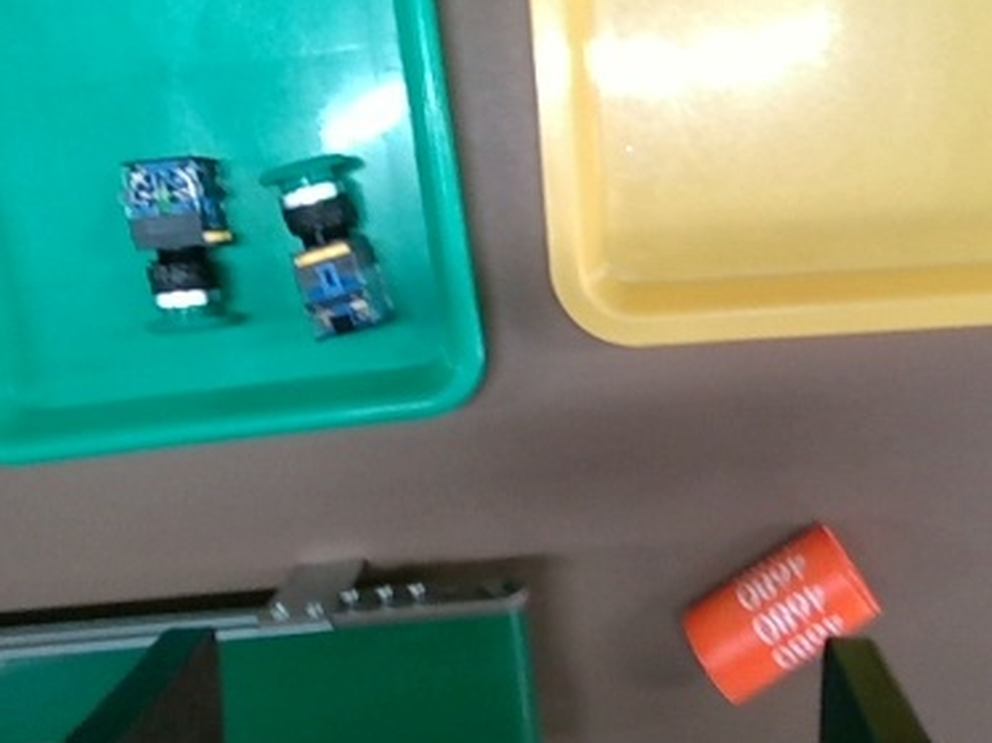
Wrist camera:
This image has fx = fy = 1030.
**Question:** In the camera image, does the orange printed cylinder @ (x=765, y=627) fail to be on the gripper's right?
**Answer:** No.

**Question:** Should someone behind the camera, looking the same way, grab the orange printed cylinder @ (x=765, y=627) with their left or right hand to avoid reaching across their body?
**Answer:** Right.

